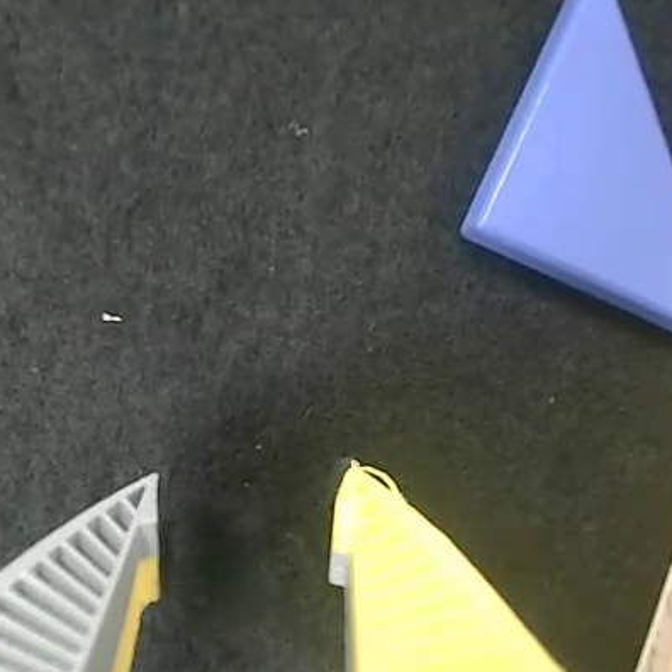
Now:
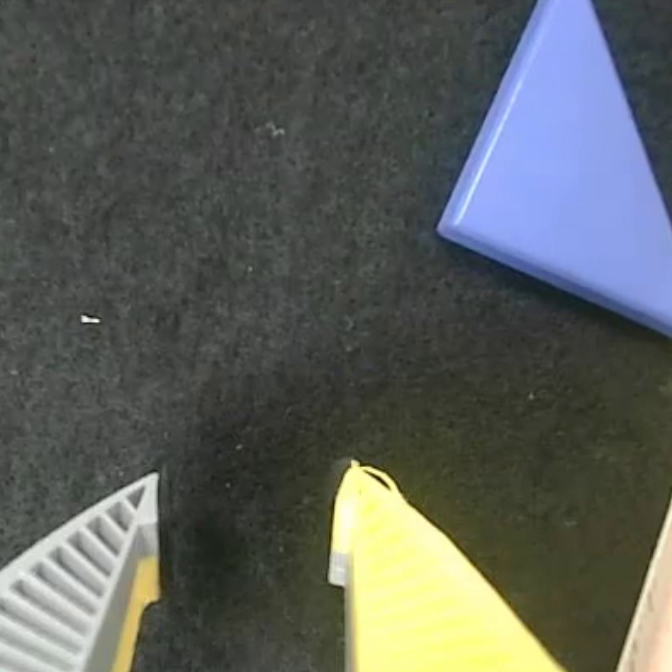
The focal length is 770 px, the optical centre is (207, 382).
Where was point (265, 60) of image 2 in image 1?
[289, 59]
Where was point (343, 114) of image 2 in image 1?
[367, 114]
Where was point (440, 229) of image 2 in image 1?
[463, 231]
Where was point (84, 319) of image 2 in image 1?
[105, 318]
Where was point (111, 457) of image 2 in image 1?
[130, 455]
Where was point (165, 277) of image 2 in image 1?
[186, 276]
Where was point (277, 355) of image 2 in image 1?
[297, 355]
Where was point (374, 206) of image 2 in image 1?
[396, 207]
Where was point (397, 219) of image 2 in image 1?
[420, 220]
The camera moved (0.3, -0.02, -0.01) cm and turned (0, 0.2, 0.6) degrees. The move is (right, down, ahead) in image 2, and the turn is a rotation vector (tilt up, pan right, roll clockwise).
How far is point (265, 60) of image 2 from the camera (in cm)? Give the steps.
In image 1: (289, 59)
Lens distortion: small
With the camera's turn undone = (289, 59) rotated by (0, -0.2, -0.6) degrees = (283, 58)
Disparity in x = 283 − 265 = 18 px
Pixels from centre = 283 − 207 = 76 px
Depth = (focal length × move right − pixels from centre × move ahead) / disparity = (770 × 0.3 − 76 × (-0.01)) / 18 = (231 − (-0.76)) / 18 = 231.76 / 18 = 12.9 cm
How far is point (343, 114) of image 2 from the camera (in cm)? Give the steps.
In image 1: (367, 114)
Lens distortion: small
With the camera's turn undone = (367, 114) rotated by (0, -0.2, -0.6) degrees = (361, 113)
Disparity in x = 361 − 343 = 18 px
Pixels from centre = 361 − 207 = 154 px
Depth = (focal length × move right − pixels from centre × move ahead) / disparity = (770 × 0.3 − 154 × (-0.01)) / 18 = (231 − (-1.54)) / 18 = 232.54 / 18 = 12.9 cm
